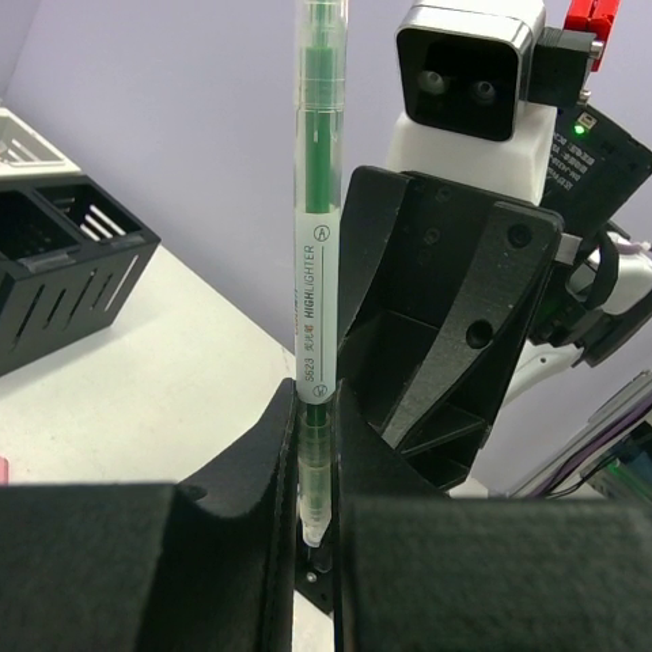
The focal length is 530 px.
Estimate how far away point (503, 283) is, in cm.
16.5
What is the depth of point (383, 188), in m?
0.184
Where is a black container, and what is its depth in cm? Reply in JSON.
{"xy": [23, 265], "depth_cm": 39.6}
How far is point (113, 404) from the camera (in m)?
0.523
